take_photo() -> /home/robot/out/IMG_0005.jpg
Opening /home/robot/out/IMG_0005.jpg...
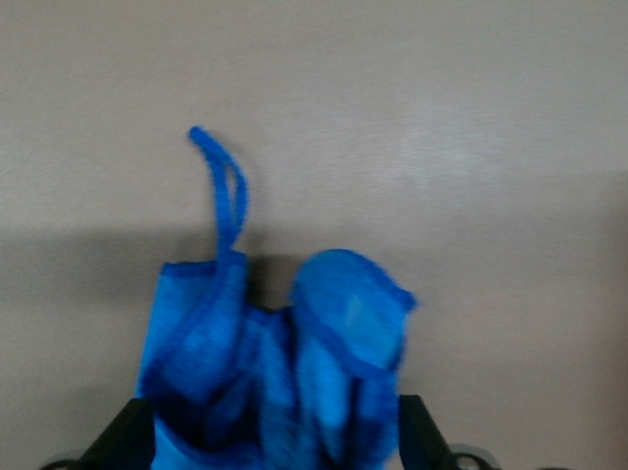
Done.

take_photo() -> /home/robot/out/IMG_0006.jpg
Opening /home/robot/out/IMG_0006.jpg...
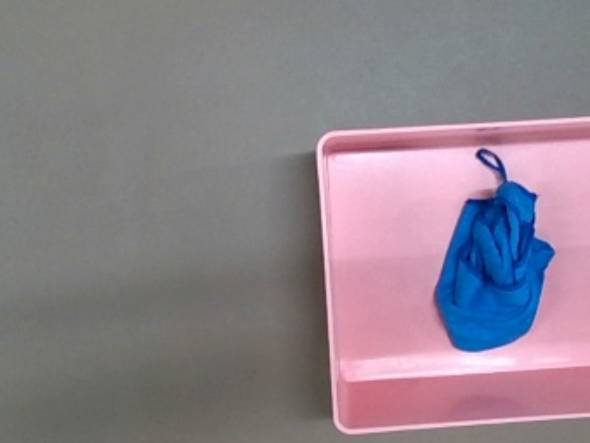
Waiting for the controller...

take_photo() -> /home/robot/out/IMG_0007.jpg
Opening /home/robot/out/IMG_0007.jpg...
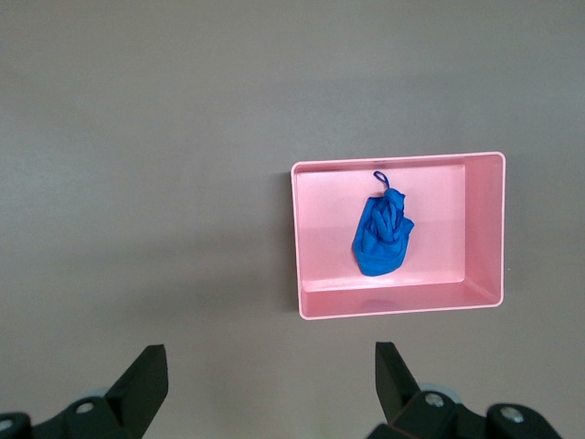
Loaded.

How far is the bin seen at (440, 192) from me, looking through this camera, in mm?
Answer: 618
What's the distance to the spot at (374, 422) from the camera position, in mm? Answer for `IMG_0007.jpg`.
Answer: 673
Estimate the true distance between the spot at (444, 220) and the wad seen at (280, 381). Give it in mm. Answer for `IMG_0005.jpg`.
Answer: 87
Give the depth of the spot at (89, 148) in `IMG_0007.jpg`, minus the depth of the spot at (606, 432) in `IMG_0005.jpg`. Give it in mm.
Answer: 415
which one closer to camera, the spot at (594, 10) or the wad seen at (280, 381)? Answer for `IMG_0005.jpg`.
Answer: wad seen at (280, 381)
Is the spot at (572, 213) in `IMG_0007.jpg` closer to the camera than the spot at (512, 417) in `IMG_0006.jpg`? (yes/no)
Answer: no
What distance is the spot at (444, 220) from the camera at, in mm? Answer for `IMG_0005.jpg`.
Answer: 170
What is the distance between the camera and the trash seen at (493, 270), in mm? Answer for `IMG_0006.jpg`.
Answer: 562
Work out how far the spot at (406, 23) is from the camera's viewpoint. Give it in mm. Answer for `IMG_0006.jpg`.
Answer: 593
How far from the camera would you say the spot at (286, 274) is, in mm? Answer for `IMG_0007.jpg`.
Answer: 631
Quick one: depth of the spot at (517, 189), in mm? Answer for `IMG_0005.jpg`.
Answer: 171
